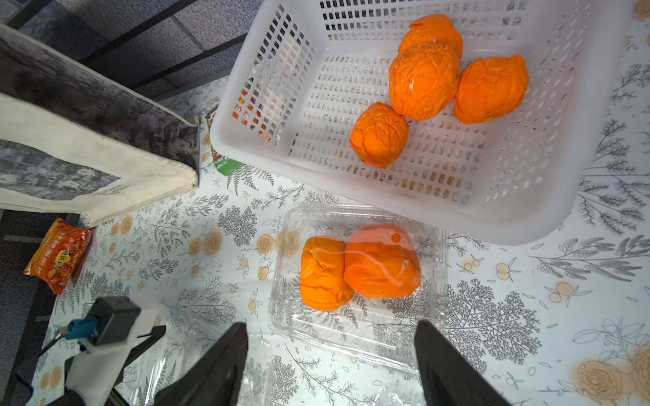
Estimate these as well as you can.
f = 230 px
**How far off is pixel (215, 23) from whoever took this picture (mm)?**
421

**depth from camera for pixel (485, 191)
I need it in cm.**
24.0

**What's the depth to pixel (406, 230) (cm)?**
27.2

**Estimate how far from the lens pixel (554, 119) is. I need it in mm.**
165

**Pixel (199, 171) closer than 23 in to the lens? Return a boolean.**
True

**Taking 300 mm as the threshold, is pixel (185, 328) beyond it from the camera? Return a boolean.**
True

